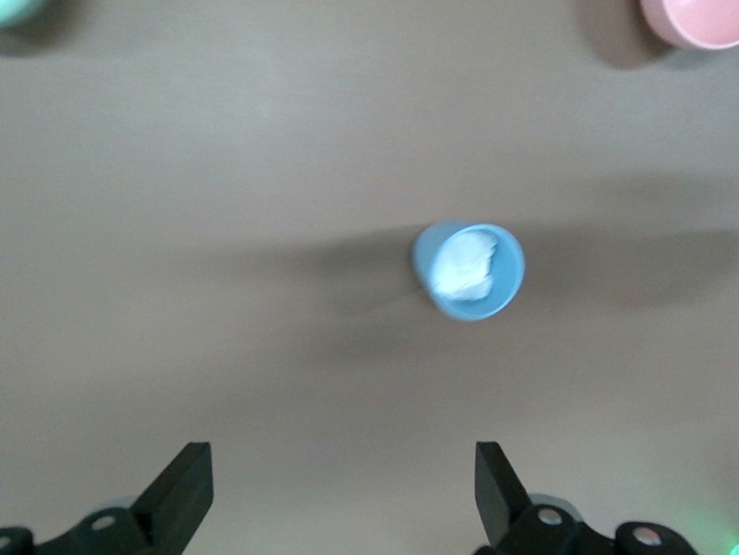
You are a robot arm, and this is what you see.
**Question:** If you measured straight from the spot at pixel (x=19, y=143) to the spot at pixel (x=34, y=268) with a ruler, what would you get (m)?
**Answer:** Around 0.107 meters.

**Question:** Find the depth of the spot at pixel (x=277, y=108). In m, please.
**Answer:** Around 0.397 meters.

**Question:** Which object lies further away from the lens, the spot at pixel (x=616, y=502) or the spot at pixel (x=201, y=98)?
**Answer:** The spot at pixel (x=616, y=502).

